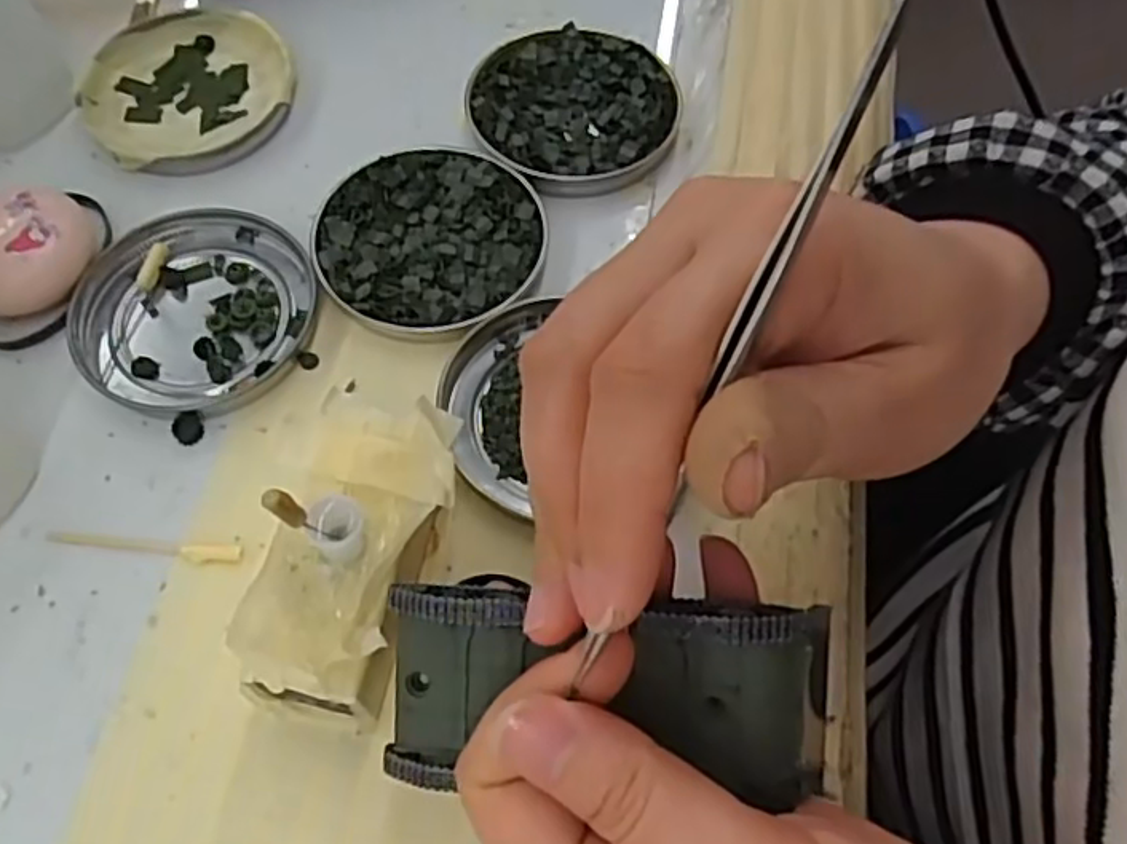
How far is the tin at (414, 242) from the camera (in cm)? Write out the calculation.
Edge pixels: (312, 242), (546, 242)
True size ≈ 8.0 cm
Apparent size = 546 - 312 = 234 px
Focal length ≈ 920 px
Distance from the camera = focal length * true size / apparent size = 920 * 8.0 / 234 = 31.5 cm
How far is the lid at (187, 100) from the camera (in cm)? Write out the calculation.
Edge pixels: (76, 94), (295, 94)
True size ≈ 8.5 cm
Apparent size = 295 - 76 = 219 px
Distance from the camera = focal length * true size / apparent size = 920 * 8.5 / 219 = 35.7 cm
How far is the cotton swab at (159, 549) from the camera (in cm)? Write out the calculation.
Edge pixels: (51, 541), (243, 555)
True size ≈ 5.7 cm
Apparent size = sqrt((243 - 51)^2 + (555 - 541)^2) = 193 px
Distance from the camera = focal length * true size / apparent size = 920 * 5.7 / 193 = 27.2 cm
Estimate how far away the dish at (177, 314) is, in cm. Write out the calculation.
Edge pixels: (67, 313), (317, 313)
True size ≈ 8.4 cm
Apparent size = 317 - 67 = 250 px
Distance from the camera = focal length * true size / apparent size = 920 * 8.4 / 250 = 30.9 cm
